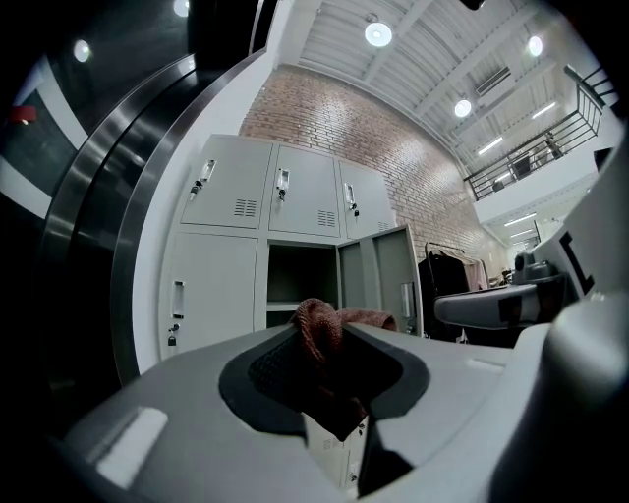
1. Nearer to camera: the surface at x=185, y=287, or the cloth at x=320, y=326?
the cloth at x=320, y=326
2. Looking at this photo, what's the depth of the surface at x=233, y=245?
16.4in
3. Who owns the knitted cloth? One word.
Unknown
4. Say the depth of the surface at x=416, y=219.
62.4in
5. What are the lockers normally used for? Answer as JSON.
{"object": "lockers", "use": "storing personal belongings securely"}
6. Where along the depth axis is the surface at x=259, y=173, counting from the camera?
20.0in
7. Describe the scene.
A gripper holds a reddish-brown knitted cloth in front of a bank of light grey metal lockers, one of which is open. Behind them is a brick wall under a high white ceiling with bright lights. To the right there is a railed upper level and some clothes hanging in the background.
